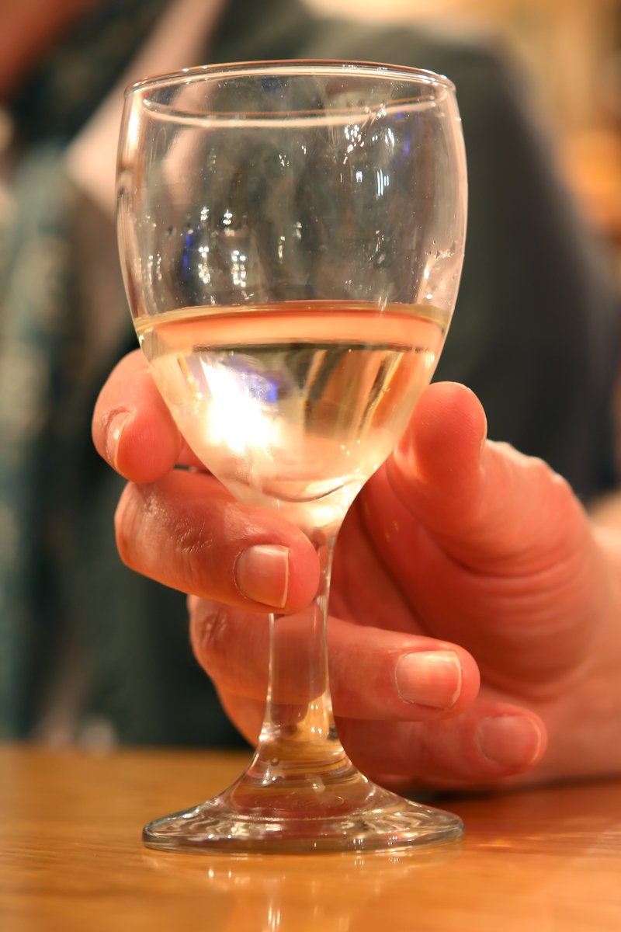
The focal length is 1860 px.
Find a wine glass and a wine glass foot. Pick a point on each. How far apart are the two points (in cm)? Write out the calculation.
Wine glass: at (292, 358), depth ≈ 33.2 cm
Wine glass foot: at (304, 825), depth ≈ 33.5 cm
Gap across the image ≈ 8.4 cm
Depth gap = 33.5 − 33.2 = 0.3 cm
Distance = √(gap across the image² + depth gap²) = √(8.4² + 0.3²) = 8.4 cm
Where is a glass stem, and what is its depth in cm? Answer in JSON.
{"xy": [302, 686], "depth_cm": 35.6}
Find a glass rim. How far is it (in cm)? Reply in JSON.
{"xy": [292, 70], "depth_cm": 33.7}
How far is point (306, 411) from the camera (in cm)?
33.7
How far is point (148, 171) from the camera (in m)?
0.35
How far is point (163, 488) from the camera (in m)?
0.39
